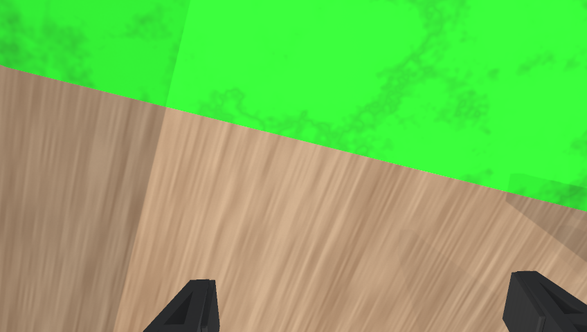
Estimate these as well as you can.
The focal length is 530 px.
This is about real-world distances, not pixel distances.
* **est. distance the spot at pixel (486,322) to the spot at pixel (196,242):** 18.3cm
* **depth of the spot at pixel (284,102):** 26.1cm
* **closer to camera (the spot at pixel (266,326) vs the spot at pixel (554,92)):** the spot at pixel (554,92)
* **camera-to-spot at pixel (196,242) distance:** 29.6cm
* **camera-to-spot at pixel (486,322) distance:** 32.7cm
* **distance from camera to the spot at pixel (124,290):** 31.0cm
